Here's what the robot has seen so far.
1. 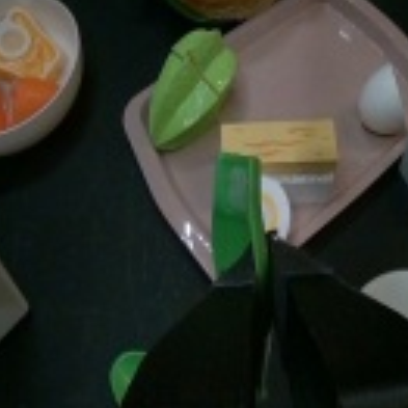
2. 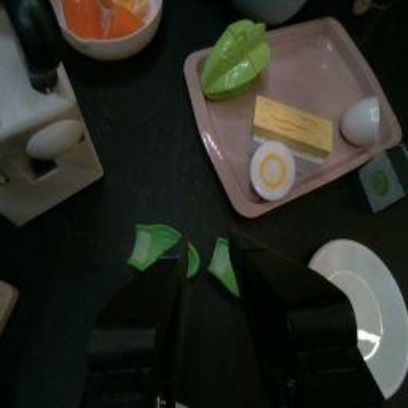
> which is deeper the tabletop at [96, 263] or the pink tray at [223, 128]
pink tray
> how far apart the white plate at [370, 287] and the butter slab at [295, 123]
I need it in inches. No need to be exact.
5
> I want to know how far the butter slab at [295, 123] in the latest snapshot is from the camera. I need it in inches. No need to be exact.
9
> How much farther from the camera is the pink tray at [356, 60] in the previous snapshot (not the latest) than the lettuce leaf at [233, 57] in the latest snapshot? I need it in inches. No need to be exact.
5
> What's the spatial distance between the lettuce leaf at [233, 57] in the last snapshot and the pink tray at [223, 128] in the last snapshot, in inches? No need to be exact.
2
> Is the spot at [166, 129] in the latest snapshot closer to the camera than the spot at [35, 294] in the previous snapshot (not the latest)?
yep
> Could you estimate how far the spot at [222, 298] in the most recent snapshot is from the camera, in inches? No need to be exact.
8
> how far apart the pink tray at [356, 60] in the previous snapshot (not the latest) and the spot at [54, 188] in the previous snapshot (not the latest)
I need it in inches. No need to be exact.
9
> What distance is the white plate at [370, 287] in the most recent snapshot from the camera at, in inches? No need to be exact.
9
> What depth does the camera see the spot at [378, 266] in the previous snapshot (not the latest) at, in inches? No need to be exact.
12
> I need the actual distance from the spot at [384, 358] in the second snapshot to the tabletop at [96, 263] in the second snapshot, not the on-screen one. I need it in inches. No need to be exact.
10
